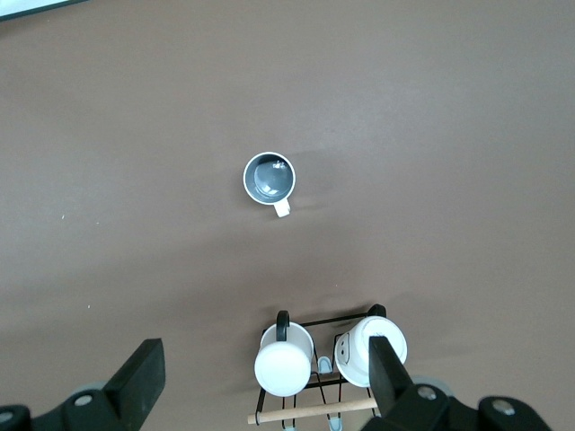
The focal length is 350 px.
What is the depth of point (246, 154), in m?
0.638
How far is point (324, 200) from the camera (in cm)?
64.1
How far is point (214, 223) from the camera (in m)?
0.657
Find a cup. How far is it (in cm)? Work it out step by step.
Location: (282, 367)
Edges: (275, 395), (294, 323)
Span in the image = sqrt((294 - 275)**2 + (395 - 323)**2) = 74 px
Physical span ~ 11.7 cm
Distance from the camera = focal length * physical span / span in the image = 350 * 11.7 / 74 = 55.3 cm
